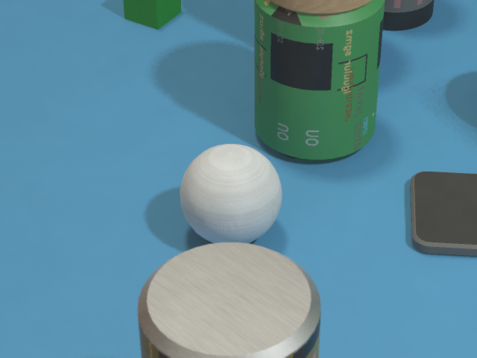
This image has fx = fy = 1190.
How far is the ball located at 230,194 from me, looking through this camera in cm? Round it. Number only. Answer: 63
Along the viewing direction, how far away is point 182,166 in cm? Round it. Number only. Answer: 73
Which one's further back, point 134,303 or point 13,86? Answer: point 13,86
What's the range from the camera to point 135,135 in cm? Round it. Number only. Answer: 75
